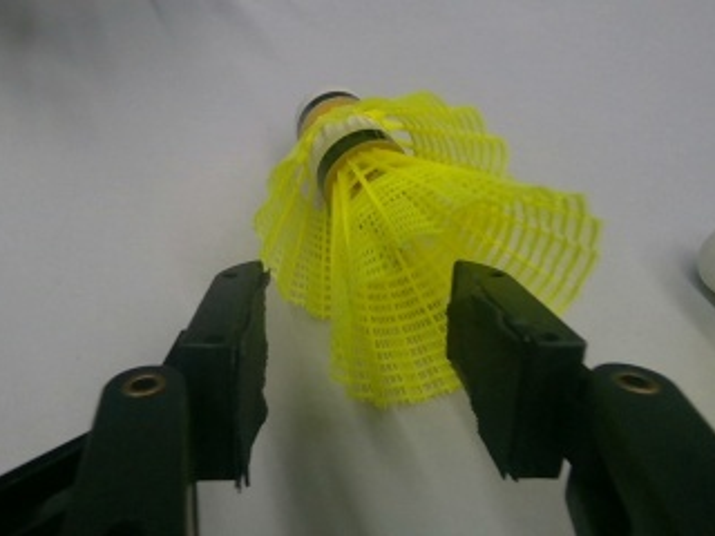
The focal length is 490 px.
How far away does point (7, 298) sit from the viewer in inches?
5.03

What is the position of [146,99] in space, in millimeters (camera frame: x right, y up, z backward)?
(-84, 67, -187)

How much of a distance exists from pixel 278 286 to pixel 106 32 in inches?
6.32

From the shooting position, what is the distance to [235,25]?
22.8cm

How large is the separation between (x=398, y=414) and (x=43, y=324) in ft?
0.322

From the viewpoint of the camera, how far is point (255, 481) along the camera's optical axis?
0.363 ft

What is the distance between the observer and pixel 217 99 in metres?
0.193

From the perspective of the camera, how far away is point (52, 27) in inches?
8.15

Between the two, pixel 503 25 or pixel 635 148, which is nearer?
pixel 635 148

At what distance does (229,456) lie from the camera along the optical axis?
0.231ft

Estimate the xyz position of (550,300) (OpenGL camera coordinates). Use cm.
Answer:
(5.7, -1.0, -15.0)

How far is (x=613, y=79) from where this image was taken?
0.240m

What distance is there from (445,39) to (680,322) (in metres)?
0.167

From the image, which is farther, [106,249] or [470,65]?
[470,65]

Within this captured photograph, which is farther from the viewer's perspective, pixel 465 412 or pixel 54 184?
pixel 54 184

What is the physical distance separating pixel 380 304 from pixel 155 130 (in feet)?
0.363

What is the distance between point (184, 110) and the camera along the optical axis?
18.6cm
